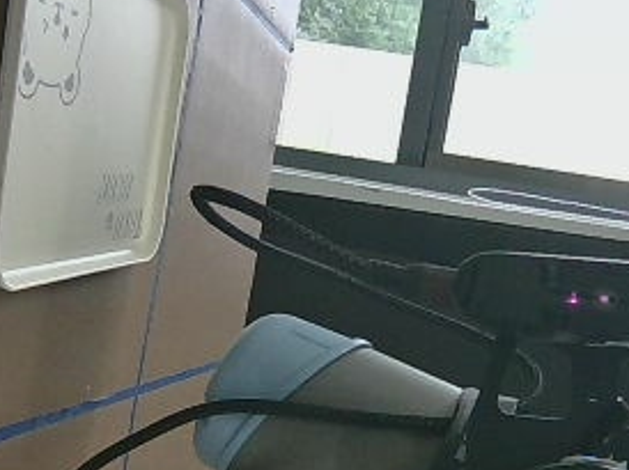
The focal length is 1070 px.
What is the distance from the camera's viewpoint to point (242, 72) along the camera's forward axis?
3.766 ft

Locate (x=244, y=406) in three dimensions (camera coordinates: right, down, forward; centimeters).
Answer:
(-2.8, 6.8, 41.7)

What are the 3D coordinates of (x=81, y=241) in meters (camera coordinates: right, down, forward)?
(-0.170, 0.005, 0.780)

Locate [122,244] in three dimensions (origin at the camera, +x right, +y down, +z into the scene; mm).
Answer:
(-155, 8, 863)

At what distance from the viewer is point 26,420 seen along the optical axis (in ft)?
2.408

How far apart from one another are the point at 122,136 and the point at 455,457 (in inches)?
21.49

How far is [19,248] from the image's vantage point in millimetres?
677

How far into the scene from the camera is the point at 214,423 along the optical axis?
0.426 m

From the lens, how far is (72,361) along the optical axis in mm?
798

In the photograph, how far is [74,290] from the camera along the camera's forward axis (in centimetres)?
78.2

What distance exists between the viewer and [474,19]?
8.842ft

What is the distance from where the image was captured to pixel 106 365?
0.873m

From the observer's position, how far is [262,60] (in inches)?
48.01

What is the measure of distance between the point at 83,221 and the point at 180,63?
198mm
